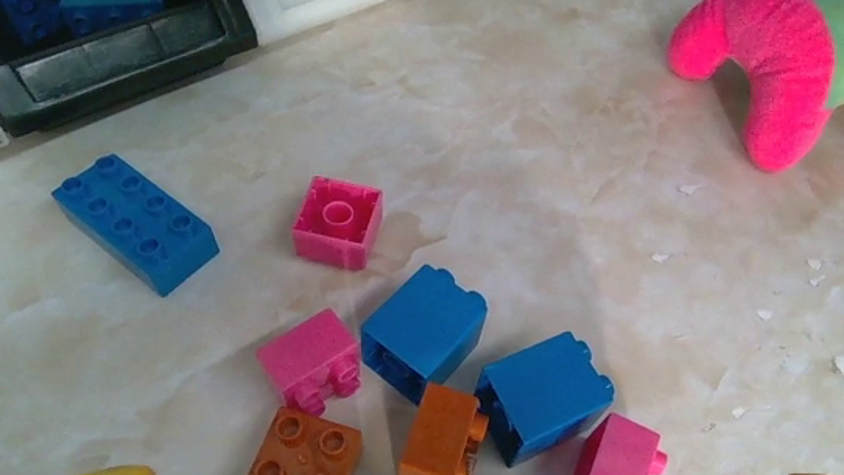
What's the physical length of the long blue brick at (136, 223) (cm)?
6.6 centimetres
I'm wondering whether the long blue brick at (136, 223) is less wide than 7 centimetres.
Yes
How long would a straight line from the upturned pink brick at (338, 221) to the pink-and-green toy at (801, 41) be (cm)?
24.2 centimetres
